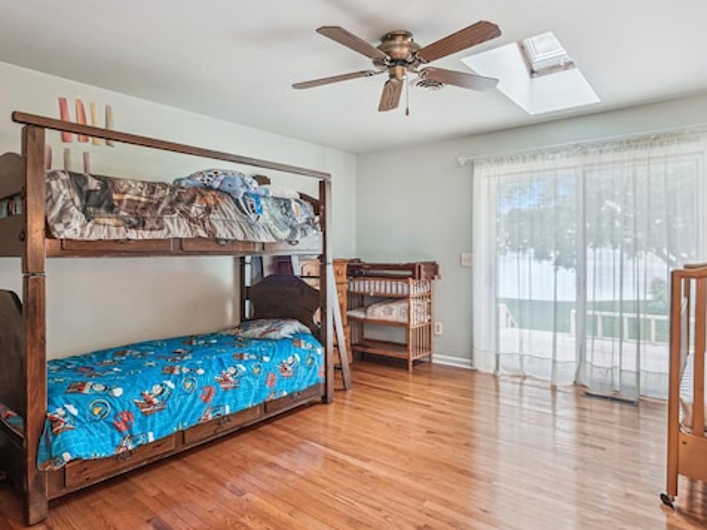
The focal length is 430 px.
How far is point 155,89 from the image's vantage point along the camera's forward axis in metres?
3.07

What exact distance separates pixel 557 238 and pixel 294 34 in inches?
108

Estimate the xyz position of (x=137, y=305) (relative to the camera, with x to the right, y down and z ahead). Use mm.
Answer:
(-1636, 303, 3241)

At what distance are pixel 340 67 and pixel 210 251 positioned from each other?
1.41m

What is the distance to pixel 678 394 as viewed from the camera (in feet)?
6.70

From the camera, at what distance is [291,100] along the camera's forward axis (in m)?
3.29

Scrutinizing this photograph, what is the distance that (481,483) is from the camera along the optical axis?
225 cm

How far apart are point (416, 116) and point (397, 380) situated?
7.79 ft

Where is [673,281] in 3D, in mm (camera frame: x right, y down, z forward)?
(1477, 75, 2029)

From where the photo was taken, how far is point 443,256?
4.61 metres

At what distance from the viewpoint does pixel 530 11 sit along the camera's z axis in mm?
2106

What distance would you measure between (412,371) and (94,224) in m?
3.15

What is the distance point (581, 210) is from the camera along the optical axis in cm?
368

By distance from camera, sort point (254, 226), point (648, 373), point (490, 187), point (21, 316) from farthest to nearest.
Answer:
point (490, 187), point (648, 373), point (254, 226), point (21, 316)

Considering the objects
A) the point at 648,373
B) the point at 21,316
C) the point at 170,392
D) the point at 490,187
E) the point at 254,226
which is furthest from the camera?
the point at 490,187

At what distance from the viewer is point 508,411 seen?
128 inches

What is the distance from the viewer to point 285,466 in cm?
243

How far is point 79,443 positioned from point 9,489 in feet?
1.95

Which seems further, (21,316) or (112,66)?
(112,66)

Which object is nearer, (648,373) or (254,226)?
(254,226)

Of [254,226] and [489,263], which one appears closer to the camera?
[254,226]

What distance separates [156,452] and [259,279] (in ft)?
6.06

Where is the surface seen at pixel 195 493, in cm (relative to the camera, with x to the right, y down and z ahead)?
(-79, 114, 216)
